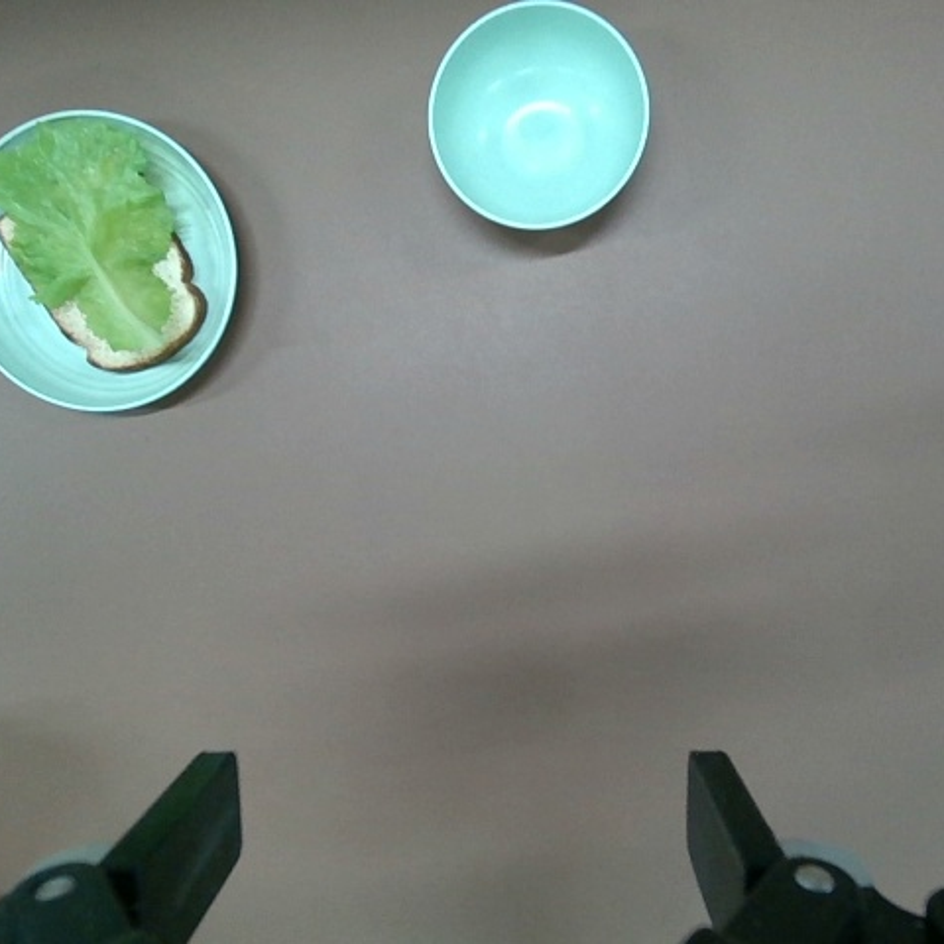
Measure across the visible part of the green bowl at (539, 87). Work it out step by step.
Actual size ≈ 13.4 cm
Edge pixels: (429, 115), (648, 115)
Size in pixels = 648 - 429 = 219 px
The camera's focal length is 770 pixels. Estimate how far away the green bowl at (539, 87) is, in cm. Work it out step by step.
Depth = focal length × actual size / size in pixels = 770 × 13.4 / 219 = 47.1 cm
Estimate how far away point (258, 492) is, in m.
0.54
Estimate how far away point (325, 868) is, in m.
0.58
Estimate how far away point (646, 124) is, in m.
0.45
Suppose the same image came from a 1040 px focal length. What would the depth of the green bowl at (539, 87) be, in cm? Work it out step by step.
Depth = focal length × actual size / size in pixels = 1040 × 13.4 / 219 = 63.6 cm
